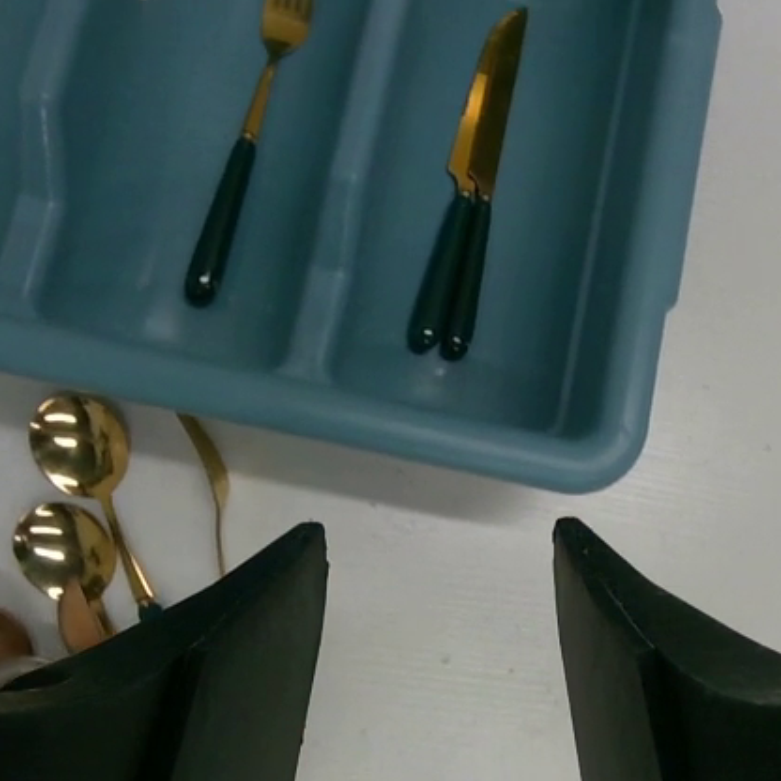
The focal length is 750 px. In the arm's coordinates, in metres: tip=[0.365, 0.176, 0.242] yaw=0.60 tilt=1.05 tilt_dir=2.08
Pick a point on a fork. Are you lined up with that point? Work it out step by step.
Fork: pixel (222, 218)
Spot straight below the gripper: (386, 556)
Offset right in the picture ≈ -0.079 m
Offset up in the picture ≈ 0.158 m
Picture right, in the arm's axes = (cos(yaw), sin(yaw)) = (cos(0.60), sin(0.60)) = (0.825, 0.565)
Picture up, in the arm's axes = (-sin(yaw), cos(yaw)) = (-0.565, 0.825)
Move = offset right · picture right + offset up · picture up = -0.079 · (0.825, 0.565) + 0.158 · (-0.565, 0.825) = (-0.154, 0.086) m
New position = tip + move = (0.365, 0.176) + (-0.154, 0.086) = (0.211, 0.262) m
Length of the move = √((-0.154)² + 0.086²) = 0.176 m
Lined up (within 0.02 m)? 0.176 ≥ 0.02, so no
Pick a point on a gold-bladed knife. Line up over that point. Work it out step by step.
Gold-bladed knife: pixel (447, 303)
Spot straight below the gripper: (386, 556)
Offset right in the picture ≈ 0.028 m
Offset up in the picture ≈ 0.123 m
Picture right, in the arm's axes = (cos(yaw), sin(yaw)) = (cos(0.60), sin(0.60)) = (0.825, 0.565)
Picture up, in the arm's axes = (-sin(yaw), cos(yaw)) = (-0.565, 0.825)
Move = offset right · picture right + offset up · picture up = 0.028 · (0.825, 0.565) + 0.123 · (-0.565, 0.825) = (-0.046, 0.117) m
New position = tip + move = (0.365, 0.176) + (-0.046, 0.117) = (0.319, 0.293) m
Length of the move = √((-0.046)² + 0.117²) = 0.126 m
Lined up before moving (within 0.02 m)? 0.126 ≥ 0.02, so no
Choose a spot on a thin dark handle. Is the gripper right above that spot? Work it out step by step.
Thin dark handle: pixel (205, 275)
Spot straight below the gripper: (386, 556)
Offset right in the picture ≈ -0.086 m
Offset up in the picture ≈ 0.130 m
Picture right, in the arm's axes = (cos(yaw), sin(yaw)) = (cos(0.60), sin(0.60)) = (0.825, 0.565)
Picture up, in the arm's axes = (-sin(yaw), cos(yaw)) = (-0.565, 0.825)
Move = offset right · picture right + offset up · picture up = -0.086 · (0.825, 0.565) + 0.130 · (-0.565, 0.825) = (-0.144, 0.059) m
New position = tip + move = (0.365, 0.176) + (-0.144, 0.059) = (0.221, 0.235) m
Length of the move = √((-0.144)² + 0.059²) = 0.156 m
Lined up (within 0.02 m)? 0.156 ≥ 0.02, so no
